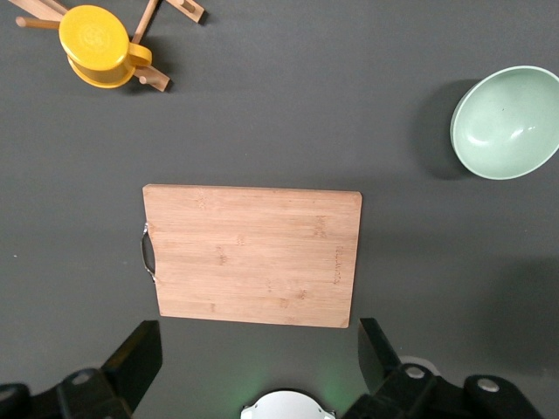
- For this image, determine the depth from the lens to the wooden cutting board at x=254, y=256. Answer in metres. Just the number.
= 0.540
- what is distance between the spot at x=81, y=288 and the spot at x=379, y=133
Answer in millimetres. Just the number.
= 568
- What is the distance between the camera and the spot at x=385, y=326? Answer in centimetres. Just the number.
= 58.1
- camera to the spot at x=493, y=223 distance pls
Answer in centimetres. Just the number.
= 50.5
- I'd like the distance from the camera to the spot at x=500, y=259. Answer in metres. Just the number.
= 0.524
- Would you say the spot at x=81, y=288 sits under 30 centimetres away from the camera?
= No
